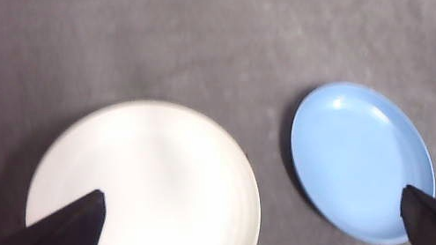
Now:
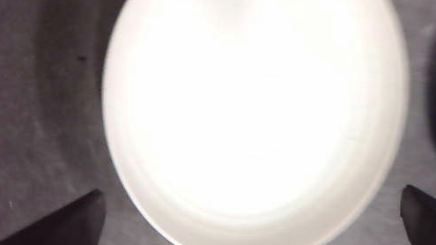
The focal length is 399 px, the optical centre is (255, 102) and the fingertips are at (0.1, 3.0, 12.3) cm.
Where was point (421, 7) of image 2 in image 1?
[260, 123]
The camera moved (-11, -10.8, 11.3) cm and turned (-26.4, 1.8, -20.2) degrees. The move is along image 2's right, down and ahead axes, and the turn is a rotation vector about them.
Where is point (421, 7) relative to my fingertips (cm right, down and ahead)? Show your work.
Same point in image 1: (260, 123)
Lens distortion: small
Without the rotation = (260, 123) rotated by (26.4, -1.8, 20.2) degrees = (274, -68)
Disparity in x = 274 − 421 = -147 px
Pixels from centre = 274 − 255 = 19 px
Depth = (focal length × move right − pixels from centre × move ahead) / disparity = (399 × (-11) − 19 × 11.3) / (-147) = (-4389 − 214.7) / (-147) = -4603.7 / (-147) = 31.3 cm
Right of the camera = (x − centre x) × depth / focal length = (421 − 255) × 31.3 / 399 = 13.0 cm
Down from the camera = (y − centre y) × depth / focal length = (7 − 102) × 31.3 / 399 = -7.5 cm
From the fingertips = (right, down, depth) − fingertips = (13.0, -7.5, 31.3) − (0.1, 3.0, 12.3) = (12.9, -10.5, 19.0) cm
Would closing now pinch that exact spot? no
